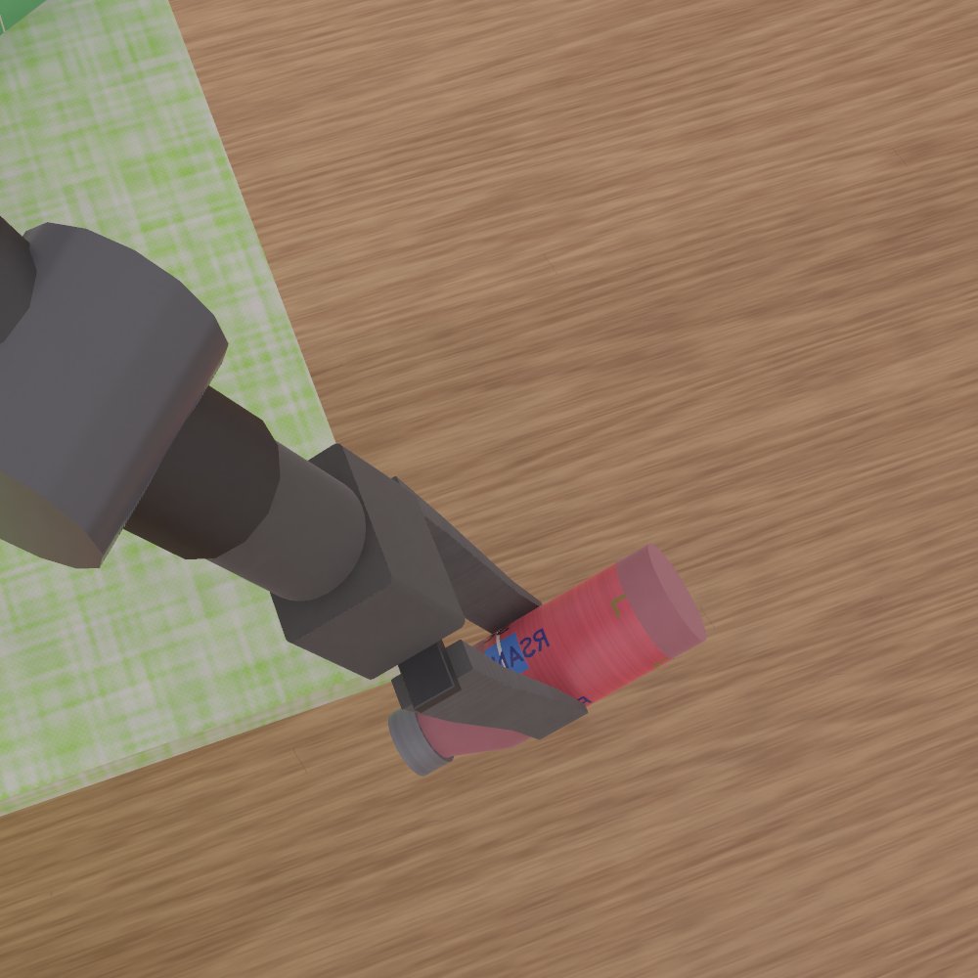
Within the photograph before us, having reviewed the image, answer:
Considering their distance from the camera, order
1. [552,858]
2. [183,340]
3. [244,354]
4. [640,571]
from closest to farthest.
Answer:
[183,340]
[640,571]
[244,354]
[552,858]

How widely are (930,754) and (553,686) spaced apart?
0.946 m

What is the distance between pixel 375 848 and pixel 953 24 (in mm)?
1062

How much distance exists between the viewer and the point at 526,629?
0.715 metres

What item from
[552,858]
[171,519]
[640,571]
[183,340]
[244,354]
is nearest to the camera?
[183,340]

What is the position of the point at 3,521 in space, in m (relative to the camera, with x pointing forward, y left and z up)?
(0.469, 0.129, -0.009)

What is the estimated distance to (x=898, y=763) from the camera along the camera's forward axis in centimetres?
156.0

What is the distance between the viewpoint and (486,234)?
68.61 inches

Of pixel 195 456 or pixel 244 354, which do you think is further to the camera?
pixel 244 354

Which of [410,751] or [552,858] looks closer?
[410,751]

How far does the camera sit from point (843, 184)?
1.793 metres

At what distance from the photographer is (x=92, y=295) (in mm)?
448

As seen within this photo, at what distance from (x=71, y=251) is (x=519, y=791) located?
1131mm

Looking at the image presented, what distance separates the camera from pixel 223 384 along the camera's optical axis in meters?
0.877

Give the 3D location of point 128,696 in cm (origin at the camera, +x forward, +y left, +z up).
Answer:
(81.2, 16.5, -9.5)

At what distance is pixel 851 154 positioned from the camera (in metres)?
1.808

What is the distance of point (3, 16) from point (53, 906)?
0.803 metres

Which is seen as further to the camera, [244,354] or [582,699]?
[244,354]

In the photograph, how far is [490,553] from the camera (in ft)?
5.290

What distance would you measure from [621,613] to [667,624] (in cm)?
1.9

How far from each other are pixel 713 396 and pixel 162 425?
126.6cm

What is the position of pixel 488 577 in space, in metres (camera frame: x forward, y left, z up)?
(0.700, 0.000, -0.035)

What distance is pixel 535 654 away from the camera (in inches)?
27.87
